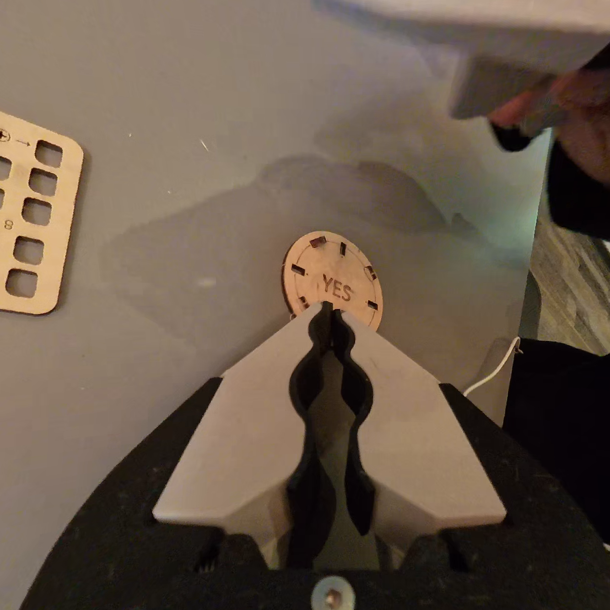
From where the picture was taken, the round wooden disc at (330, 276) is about 6.4 inches away.
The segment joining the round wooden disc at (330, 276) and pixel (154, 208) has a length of 2.8 inches.
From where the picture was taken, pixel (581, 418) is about 7.4 inches away.
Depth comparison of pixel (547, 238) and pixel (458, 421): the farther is pixel (547, 238).
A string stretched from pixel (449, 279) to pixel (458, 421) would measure 6.0 inches.
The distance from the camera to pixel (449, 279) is 8.5 inches.
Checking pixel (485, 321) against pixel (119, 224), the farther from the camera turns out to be pixel (485, 321).
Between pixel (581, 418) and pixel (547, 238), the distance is 96.8 inches.
